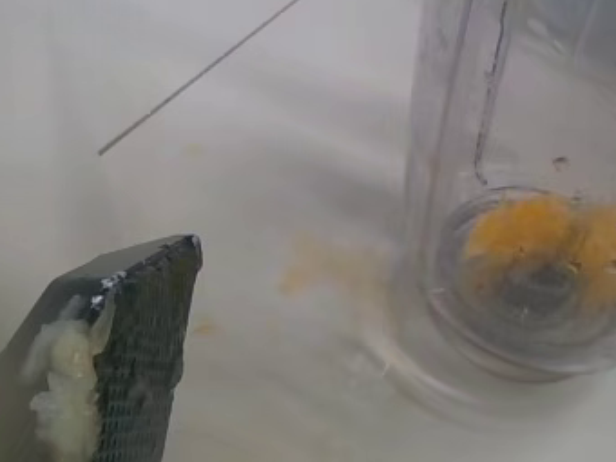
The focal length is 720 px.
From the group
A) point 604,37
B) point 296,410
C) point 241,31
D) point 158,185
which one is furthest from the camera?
point 241,31

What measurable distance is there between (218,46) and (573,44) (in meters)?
0.252

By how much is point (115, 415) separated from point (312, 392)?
0.575 ft

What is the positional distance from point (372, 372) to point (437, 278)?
0.129ft

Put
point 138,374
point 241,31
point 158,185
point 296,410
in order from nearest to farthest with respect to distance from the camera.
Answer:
1. point 138,374
2. point 296,410
3. point 158,185
4. point 241,31

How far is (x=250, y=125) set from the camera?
1.058 feet

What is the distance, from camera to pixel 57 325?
0.208ft

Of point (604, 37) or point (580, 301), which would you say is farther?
point (580, 301)

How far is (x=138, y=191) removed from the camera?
291mm

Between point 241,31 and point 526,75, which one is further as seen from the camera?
point 241,31

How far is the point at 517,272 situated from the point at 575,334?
0.090 feet

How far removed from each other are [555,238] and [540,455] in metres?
0.080

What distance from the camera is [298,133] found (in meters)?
0.321

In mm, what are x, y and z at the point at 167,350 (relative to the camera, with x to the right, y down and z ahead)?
(-16, 14, 87)

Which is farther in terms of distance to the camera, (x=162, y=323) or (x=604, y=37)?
(x=604, y=37)

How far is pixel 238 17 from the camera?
0.378 meters

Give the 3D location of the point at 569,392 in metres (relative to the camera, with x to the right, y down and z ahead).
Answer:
(0.091, 0.056, 0.243)

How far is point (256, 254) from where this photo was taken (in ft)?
0.901

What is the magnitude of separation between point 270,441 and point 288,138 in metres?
0.142

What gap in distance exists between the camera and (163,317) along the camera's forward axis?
0.284 ft

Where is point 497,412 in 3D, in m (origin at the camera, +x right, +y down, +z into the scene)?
(0.063, 0.061, 0.237)

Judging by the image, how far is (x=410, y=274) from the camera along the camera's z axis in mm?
274

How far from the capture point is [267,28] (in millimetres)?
374
